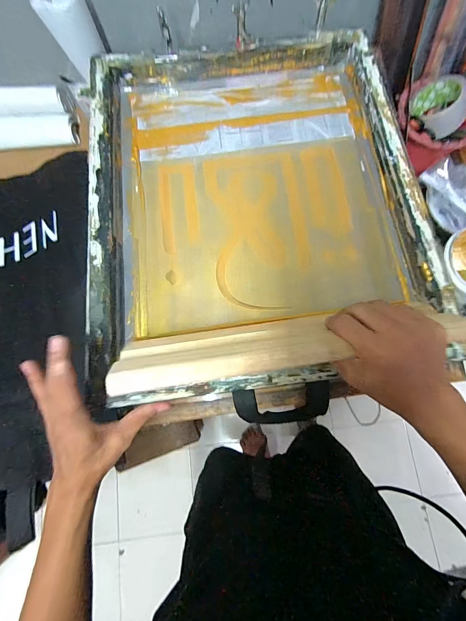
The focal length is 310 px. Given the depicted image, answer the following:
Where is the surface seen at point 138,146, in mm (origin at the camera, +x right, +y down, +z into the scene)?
(-150, -264, 505)

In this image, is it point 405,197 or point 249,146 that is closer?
point 405,197

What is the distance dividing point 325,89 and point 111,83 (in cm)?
35.6

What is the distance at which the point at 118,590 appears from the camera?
1217 millimetres

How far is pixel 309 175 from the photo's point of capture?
477 millimetres

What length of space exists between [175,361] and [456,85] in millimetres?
701

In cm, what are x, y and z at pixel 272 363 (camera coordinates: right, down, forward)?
(3.6, 4.7, 27.9)

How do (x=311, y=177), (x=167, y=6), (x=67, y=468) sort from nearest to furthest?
(x=67, y=468) < (x=311, y=177) < (x=167, y=6)

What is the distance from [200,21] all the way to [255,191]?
39.6 centimetres

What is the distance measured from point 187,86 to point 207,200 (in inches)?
9.18

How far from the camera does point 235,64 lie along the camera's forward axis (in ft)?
1.72

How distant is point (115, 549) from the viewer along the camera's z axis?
125.6 centimetres

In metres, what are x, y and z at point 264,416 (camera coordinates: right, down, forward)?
(0.046, 0.152, 0.446)

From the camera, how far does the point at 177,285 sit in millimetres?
443

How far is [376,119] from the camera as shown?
45.9cm

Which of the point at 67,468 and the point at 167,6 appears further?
the point at 167,6

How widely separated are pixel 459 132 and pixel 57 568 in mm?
859

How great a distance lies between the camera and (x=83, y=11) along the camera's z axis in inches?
20.62

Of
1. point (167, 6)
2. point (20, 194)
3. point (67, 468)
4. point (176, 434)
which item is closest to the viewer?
point (67, 468)

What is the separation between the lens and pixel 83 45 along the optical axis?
1.850 feet

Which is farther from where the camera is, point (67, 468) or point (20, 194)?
point (20, 194)

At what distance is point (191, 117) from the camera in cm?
52.2

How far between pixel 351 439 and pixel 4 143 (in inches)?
58.07
